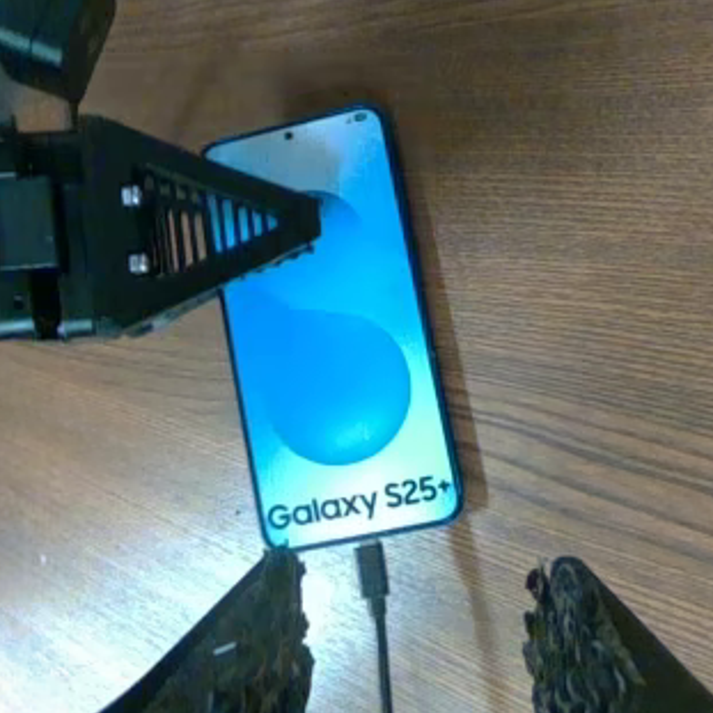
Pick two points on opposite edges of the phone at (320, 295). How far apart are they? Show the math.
True size ≈ 15.9 cm
Endpoints: (287, 127), (368, 539)
Size in pixels = √((368 - 287)² + (539 - 127)²) = 420 px
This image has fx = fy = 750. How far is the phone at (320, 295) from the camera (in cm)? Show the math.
Depth = focal length · true size / size in pixels = 750 · 15.9 / 420 = 28.4 cm
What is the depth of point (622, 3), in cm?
23.2
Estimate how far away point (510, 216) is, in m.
0.26
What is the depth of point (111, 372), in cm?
41.3
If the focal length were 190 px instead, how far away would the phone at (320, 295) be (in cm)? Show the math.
Depth = focal length · true size / size in pixels = 190 · 15.9 / 420 = 7.2 cm
